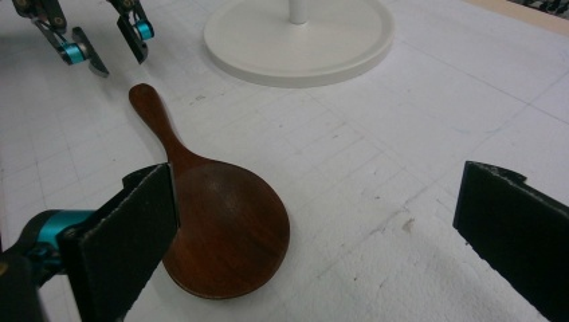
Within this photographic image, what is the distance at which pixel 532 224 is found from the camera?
66 millimetres

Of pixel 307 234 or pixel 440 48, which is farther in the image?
pixel 440 48

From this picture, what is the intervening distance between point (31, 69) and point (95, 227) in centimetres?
36.6

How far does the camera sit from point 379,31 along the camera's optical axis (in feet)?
0.991

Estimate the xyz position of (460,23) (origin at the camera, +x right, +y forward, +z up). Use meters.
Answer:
(0.198, 0.324, 0.153)

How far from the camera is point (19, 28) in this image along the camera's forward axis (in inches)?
14.65

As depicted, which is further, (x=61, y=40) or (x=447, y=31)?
(x=447, y=31)

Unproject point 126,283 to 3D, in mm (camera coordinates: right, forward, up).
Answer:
(-35, 63, -27)

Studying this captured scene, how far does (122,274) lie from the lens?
6.2cm

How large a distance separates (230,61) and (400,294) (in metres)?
0.240

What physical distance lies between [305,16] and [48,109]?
10.55 inches

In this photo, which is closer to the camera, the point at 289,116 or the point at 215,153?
the point at 215,153

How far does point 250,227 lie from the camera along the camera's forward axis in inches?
6.52

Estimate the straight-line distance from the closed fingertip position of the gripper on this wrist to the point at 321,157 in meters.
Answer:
0.103

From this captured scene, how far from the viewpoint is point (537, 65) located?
0.268 meters

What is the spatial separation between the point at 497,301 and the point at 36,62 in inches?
17.92

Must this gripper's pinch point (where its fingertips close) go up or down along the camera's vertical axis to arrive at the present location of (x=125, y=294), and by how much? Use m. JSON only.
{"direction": "down", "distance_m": 0.023}

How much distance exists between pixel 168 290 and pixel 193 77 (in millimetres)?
200

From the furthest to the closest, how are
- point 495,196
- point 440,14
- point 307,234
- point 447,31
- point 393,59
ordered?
point 440,14
point 447,31
point 393,59
point 307,234
point 495,196

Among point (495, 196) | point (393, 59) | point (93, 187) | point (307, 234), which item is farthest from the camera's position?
point (393, 59)

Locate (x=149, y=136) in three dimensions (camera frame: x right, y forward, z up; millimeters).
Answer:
(-110, 237, 20)

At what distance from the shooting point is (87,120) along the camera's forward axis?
0.832ft

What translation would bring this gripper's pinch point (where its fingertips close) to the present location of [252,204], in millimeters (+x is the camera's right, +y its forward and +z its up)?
(-27, 62, -20)

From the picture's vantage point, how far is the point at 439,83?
0.259m

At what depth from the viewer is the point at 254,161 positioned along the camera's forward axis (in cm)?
21.4

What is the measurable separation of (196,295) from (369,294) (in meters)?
0.091

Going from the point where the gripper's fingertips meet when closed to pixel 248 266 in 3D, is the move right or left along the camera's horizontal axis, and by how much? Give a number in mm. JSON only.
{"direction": "left", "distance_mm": 28}
